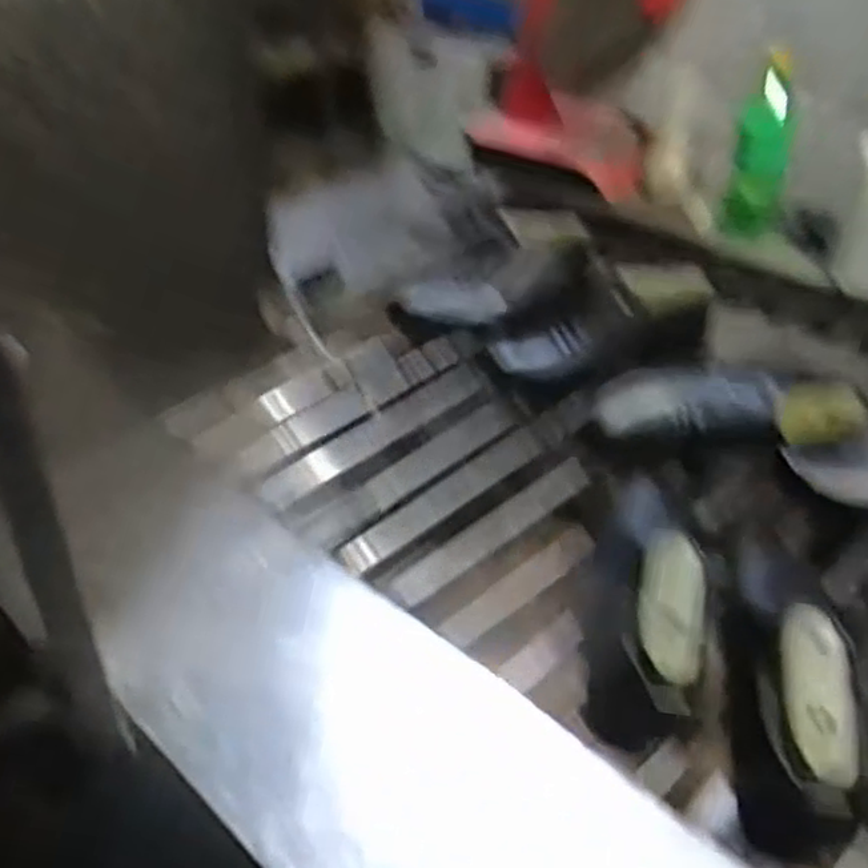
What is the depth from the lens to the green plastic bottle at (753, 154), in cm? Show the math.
Opposite edges: (781, 50), (745, 237)
True size across the line of sight: about 26.8 cm
Size in the image = sqrt((781 - 745)^2 + (237 - 50)^2) = 190 px
Focal length: about 920 px
Depth = focal length * true size / size in the image = 920 * 26.8 / 190 = 129.8 cm
